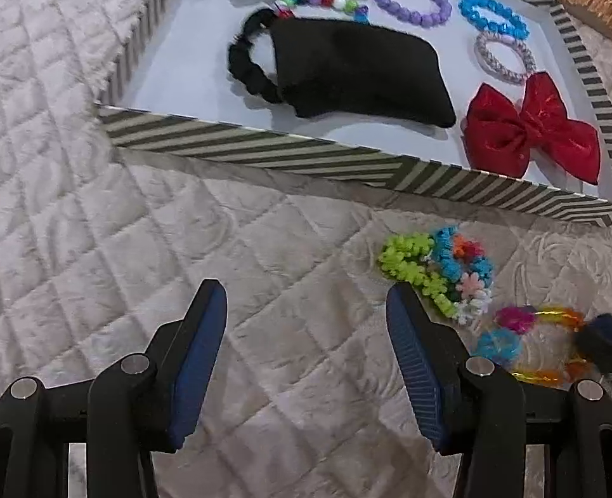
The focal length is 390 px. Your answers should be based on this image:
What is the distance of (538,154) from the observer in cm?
22.8

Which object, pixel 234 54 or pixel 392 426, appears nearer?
pixel 392 426

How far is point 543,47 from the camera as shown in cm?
27.6

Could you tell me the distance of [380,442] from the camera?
16.1cm

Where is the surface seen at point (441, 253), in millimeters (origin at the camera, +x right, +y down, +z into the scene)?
(65, 3, 182)

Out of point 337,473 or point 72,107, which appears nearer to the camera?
point 337,473

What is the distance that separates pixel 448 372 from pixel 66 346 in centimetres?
15.7

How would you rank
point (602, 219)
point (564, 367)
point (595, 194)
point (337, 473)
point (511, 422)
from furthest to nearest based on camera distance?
point (595, 194) → point (602, 219) → point (564, 367) → point (337, 473) → point (511, 422)

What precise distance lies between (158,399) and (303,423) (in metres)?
0.10

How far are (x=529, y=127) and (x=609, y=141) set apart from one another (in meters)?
0.09

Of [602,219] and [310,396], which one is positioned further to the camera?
[602,219]

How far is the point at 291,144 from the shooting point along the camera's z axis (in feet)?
0.55

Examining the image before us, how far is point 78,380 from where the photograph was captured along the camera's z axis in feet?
0.48

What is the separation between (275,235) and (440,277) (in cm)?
8.2

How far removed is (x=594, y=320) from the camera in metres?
0.18

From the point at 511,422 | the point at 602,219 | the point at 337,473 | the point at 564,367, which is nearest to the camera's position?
the point at 511,422

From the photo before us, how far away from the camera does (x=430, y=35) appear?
0.811 ft

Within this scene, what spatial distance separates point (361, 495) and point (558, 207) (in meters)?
0.19

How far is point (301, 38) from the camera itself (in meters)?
0.17

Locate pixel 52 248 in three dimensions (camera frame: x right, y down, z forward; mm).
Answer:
(-125, 3, 165)

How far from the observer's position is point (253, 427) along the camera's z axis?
15.5 centimetres

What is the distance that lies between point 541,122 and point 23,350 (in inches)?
12.47

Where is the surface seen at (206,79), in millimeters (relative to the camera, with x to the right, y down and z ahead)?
(-58, -96, 205)
